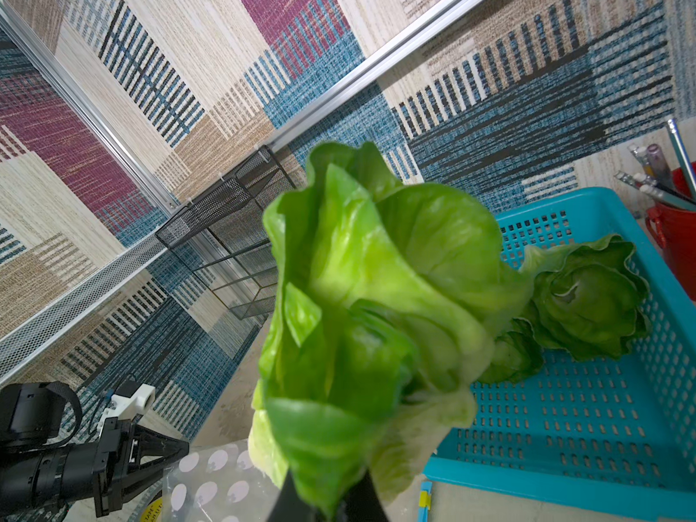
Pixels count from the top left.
Compute the depth of the surface at (117, 192) in camera coordinates. 70.0 cm
Compute the depth of the surface at (136, 443) in camera coordinates. 35.4 cm
Compute the depth of the surface at (320, 69) in camera coordinates. 49.8 cm
Compute the depth of the surface at (97, 481) in camera coordinates. 31.7 cm
